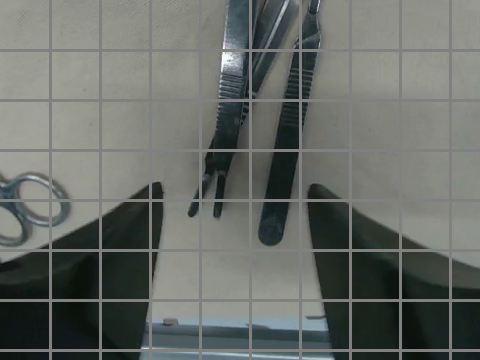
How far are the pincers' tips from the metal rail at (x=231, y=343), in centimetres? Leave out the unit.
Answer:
11
